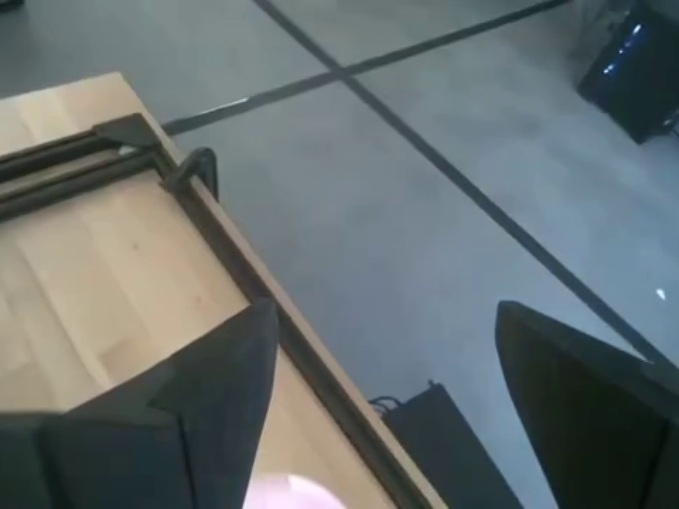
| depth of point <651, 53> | 7.3ft |
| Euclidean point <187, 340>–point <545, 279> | 5.2ft |
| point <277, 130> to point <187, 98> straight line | 1.4ft |
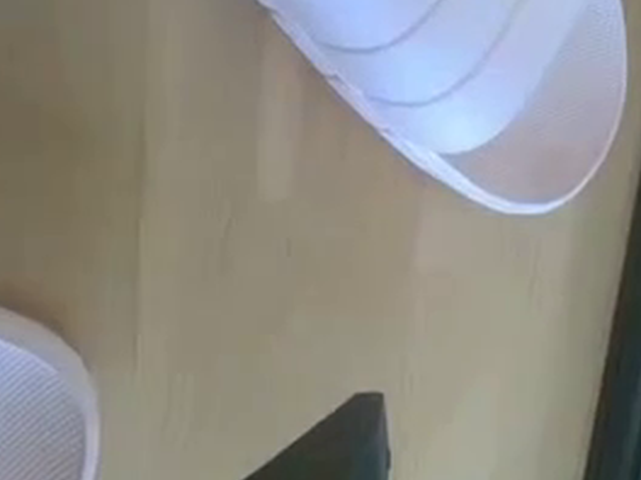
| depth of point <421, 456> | 1.0ft |
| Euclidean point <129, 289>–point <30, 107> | 0.2ft |
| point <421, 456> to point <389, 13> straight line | 0.6ft |
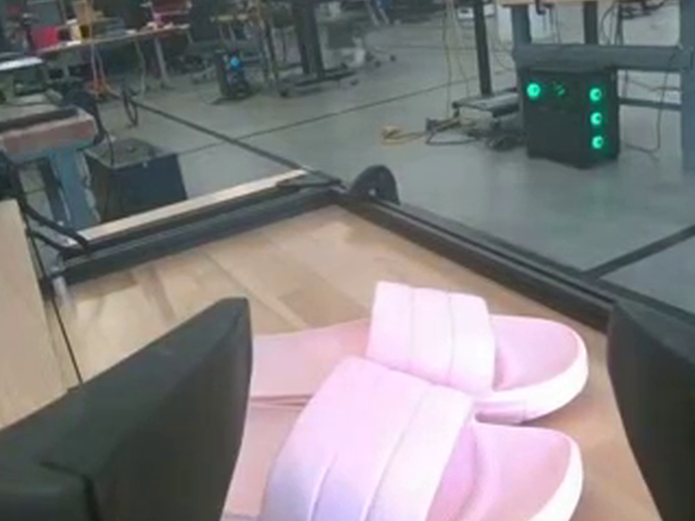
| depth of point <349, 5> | 16.2ft |
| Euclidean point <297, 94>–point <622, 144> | 8.2ft |
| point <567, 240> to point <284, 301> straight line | 8.0ft |
